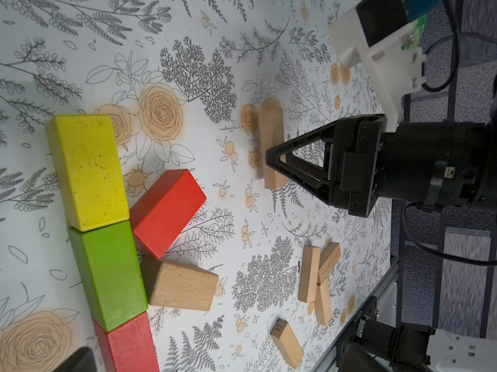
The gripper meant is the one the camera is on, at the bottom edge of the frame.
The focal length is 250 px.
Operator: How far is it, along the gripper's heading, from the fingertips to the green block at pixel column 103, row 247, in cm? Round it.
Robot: 6
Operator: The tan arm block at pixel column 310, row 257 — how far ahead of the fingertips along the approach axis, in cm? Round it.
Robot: 23
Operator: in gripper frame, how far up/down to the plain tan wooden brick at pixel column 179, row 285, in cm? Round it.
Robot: down by 4
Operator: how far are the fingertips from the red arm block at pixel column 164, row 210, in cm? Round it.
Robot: 10
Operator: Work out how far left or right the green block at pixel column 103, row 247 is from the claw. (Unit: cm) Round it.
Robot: left by 7
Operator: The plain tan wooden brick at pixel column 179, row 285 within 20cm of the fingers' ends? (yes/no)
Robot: Yes.
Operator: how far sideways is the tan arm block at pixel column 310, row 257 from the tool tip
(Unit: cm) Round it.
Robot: right by 14
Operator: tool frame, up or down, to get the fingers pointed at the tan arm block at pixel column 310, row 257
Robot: down
